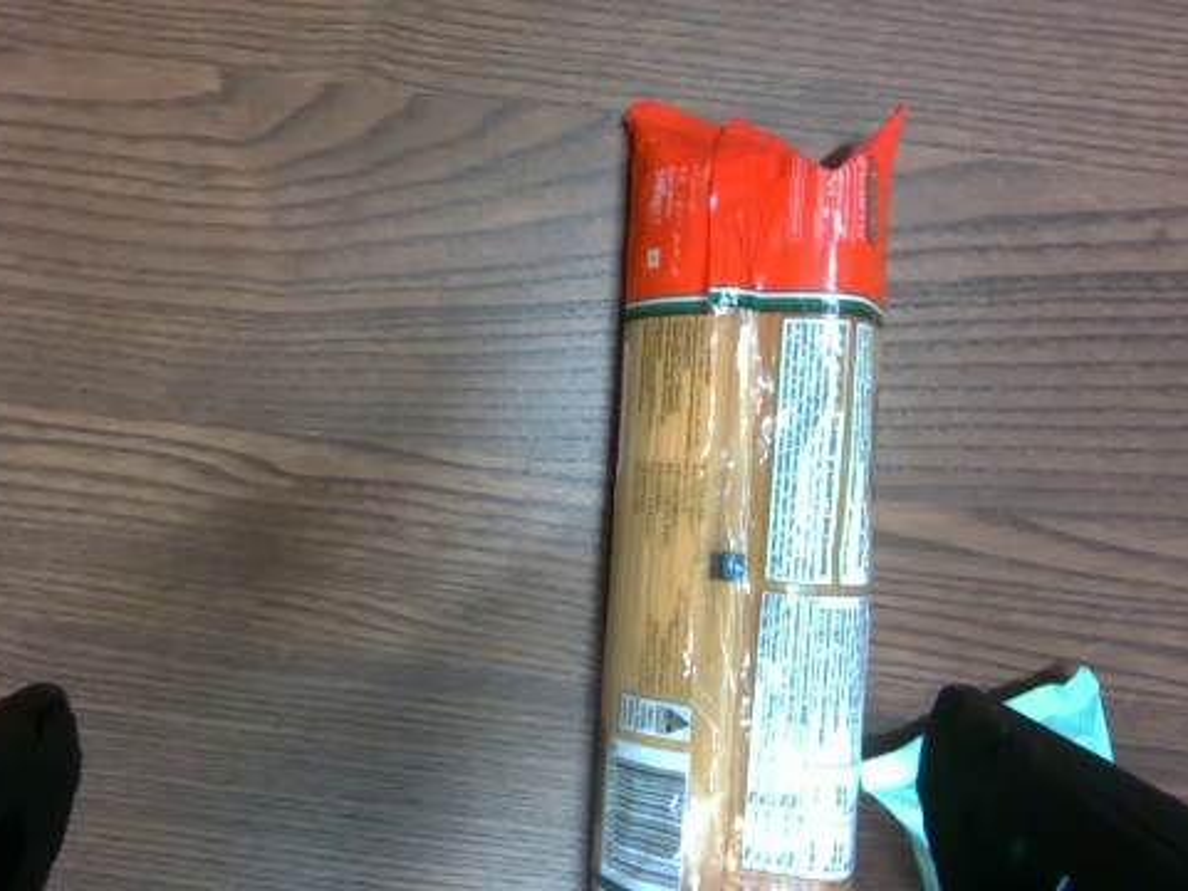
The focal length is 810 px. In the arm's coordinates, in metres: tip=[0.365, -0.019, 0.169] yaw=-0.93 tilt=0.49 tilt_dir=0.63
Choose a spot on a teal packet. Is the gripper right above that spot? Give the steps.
Teal packet: pixel (1063, 706)
Going straight down, the gripper lands at: (479, 563)
Gap right in the picture ~ 0.195 m
Gap up in the picture ~ -0.045 m
Picture right, in the arm's axes = (cos(yaw), sin(yaw)) = (cos(-0.93), sin(-0.93)) = (0.598, -0.802)
Picture up, in the arm's axes = (-sin(yaw), cos(yaw)) = (0.802, 0.598)
Move = gap right * picture right + gap up * picture up = 0.195 * (0.598, -0.802) + (-0.045) * (0.802, 0.598) = (0.081, -0.183) m
Target = tip + move = (0.365, -0.019) + (0.081, -0.183) = (0.446, -0.202) m
Distance to move = sqrt(0.081**2 + (-0.183)**2) = 0.200 m
Lined up (within 0.02 m)? 0.200 >= 0.02, so no
